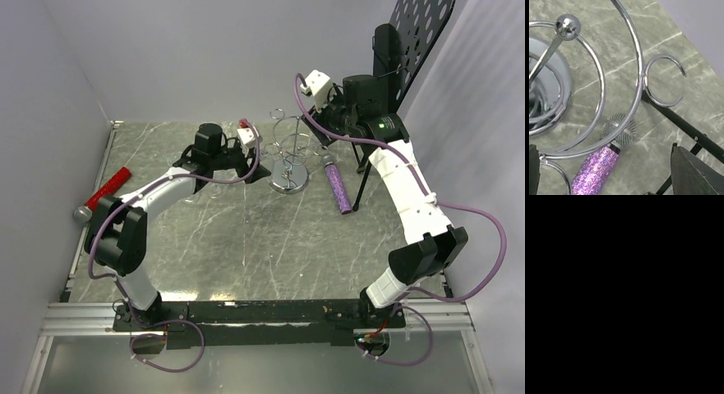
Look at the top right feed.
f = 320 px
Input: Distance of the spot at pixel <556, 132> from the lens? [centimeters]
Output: Somewhere near 46.6 cm.
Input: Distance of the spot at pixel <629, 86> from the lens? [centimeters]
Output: Somewhere near 52.4 cm.
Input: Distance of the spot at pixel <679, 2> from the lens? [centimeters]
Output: Somewhere near 54.0 cm.
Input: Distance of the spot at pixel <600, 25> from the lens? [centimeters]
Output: Somewhere near 51.5 cm.
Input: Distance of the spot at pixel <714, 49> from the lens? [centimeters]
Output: Somewhere near 56.5 cm.
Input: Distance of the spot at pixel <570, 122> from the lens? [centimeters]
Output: Somewhere near 47.6 cm.
